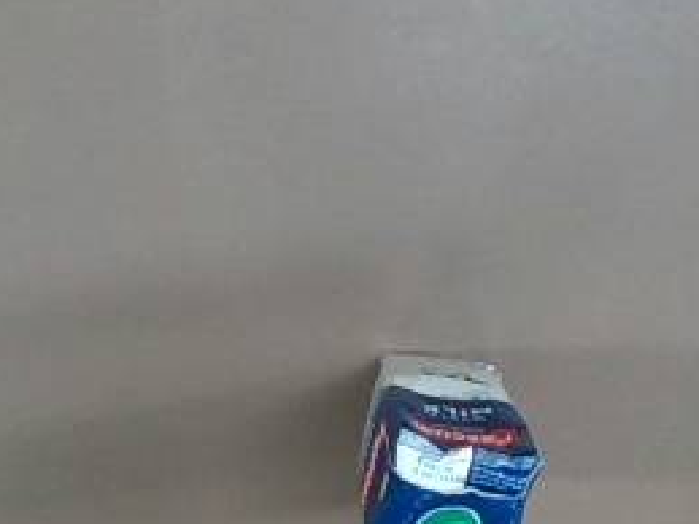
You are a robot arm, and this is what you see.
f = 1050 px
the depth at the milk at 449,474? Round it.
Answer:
About 47 centimeters from the camera.
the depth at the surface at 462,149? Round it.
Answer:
About 64 centimeters from the camera.
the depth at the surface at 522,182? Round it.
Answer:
About 64 centimeters from the camera.
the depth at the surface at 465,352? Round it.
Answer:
About 66 centimeters from the camera.
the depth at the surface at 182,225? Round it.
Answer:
About 66 centimeters from the camera.
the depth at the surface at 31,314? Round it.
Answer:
About 68 centimeters from the camera.
